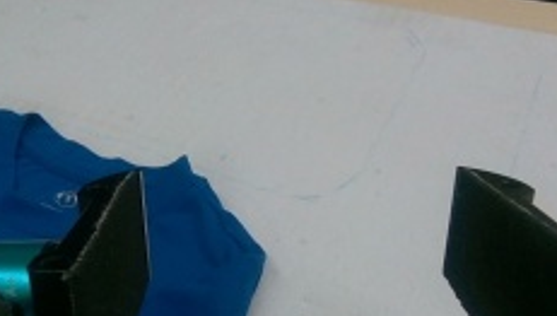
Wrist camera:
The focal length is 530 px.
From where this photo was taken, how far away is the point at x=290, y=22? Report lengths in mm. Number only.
404
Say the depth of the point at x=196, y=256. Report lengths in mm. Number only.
245
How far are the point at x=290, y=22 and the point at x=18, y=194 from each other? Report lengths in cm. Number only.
22.9
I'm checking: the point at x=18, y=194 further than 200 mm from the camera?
yes
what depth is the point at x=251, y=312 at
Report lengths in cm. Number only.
22.8
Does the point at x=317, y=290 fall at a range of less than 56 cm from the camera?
yes
